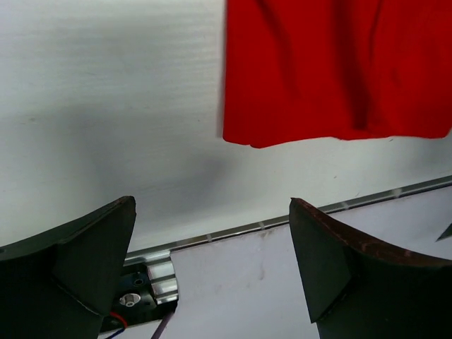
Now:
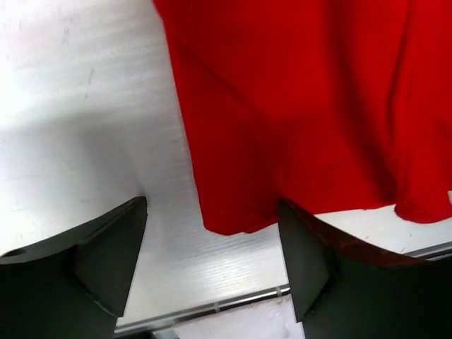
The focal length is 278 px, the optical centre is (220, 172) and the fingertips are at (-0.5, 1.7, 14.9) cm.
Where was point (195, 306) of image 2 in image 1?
[190, 238]
